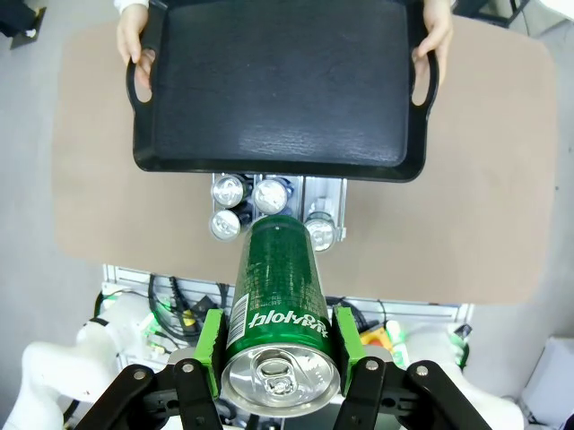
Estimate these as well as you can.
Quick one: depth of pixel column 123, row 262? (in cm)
70 centimeters
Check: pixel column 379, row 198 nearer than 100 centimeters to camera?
yep
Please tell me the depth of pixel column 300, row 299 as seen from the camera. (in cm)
13 centimeters
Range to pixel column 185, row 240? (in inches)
26 inches
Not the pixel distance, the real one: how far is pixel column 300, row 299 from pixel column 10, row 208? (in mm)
2656 millimeters
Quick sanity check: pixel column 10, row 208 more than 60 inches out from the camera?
yep
